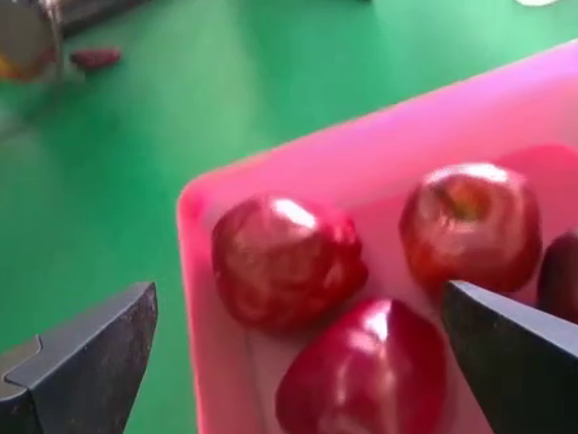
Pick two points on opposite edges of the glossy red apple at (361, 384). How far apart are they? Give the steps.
True span ≈ 7.6 cm
Endpoints: (280, 384), (445, 384)
Span in the image = 445 - 280 = 165 px
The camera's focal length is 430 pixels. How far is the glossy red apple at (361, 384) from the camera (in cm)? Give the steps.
Distance = focal length * true span / span in the image = 430 * 7.6 / 165 = 19.8 cm
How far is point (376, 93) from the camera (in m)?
0.339
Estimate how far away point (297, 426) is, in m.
0.183
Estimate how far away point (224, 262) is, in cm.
22.4
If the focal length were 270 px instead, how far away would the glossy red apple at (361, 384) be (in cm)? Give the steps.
Distance = focal length * true span / span in the image = 270 * 7.6 / 165 = 12.4 cm
